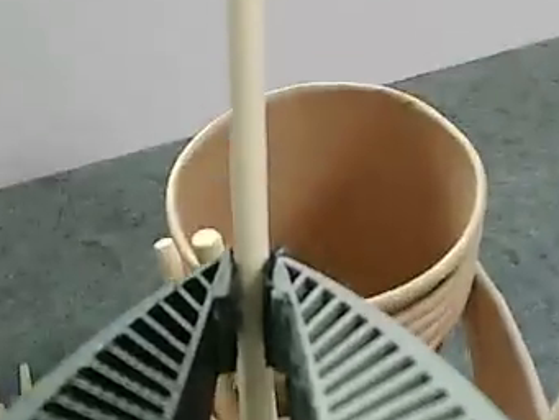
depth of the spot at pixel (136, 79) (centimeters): 51
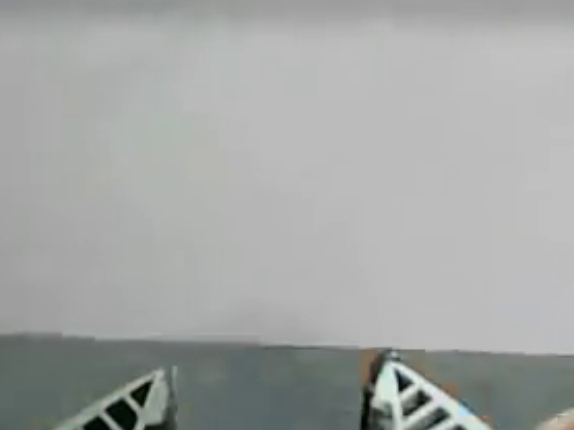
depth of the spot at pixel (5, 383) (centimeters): 52
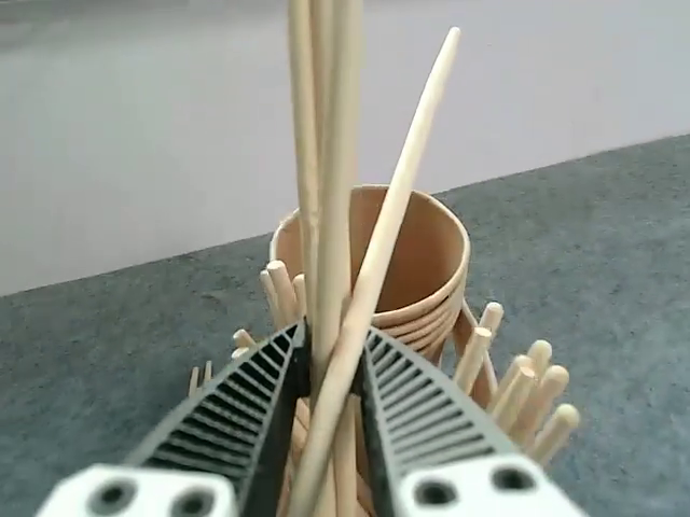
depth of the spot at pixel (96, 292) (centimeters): 47
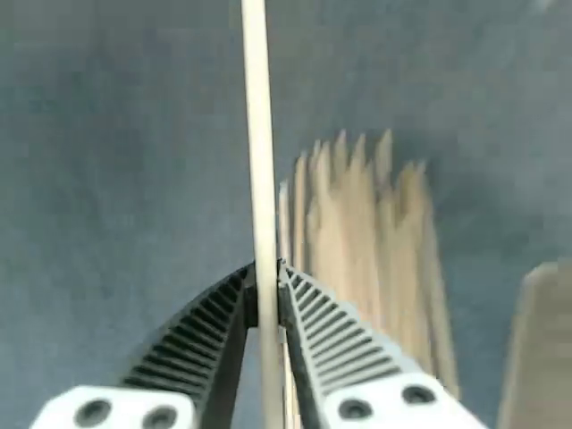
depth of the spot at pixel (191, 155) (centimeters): 31
